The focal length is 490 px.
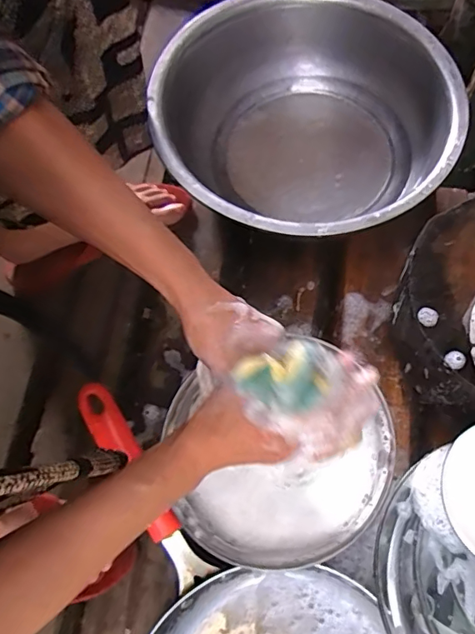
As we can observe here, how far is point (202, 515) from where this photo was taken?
48.5 cm

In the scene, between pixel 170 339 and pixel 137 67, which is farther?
pixel 170 339

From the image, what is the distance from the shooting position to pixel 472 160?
28.34 inches

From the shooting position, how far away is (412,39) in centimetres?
64.5

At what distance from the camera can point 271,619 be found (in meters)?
0.47

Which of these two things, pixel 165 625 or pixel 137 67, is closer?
pixel 165 625

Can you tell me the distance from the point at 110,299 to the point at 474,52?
69.5cm

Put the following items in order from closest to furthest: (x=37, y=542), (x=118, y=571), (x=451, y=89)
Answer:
(x=37, y=542) < (x=118, y=571) < (x=451, y=89)

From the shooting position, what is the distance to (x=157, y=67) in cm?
65.0

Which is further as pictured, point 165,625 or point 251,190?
point 251,190

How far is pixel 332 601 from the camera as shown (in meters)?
0.47

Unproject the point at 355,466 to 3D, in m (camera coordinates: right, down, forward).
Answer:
(0.126, 0.160, 0.494)

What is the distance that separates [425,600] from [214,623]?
21.6 centimetres

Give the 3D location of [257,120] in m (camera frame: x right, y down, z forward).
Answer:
(0.036, -0.280, 0.730)

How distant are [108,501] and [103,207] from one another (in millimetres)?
206

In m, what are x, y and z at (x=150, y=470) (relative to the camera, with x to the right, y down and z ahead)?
(-0.058, 0.110, 0.354)

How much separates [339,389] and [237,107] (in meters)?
0.53

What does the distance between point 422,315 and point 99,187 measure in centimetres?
28.1

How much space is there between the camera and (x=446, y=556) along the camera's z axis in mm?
396

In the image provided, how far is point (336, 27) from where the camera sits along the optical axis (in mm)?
700

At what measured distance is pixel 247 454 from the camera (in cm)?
35.3

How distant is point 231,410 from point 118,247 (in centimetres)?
14.7

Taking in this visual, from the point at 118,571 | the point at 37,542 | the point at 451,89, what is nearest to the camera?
the point at 37,542
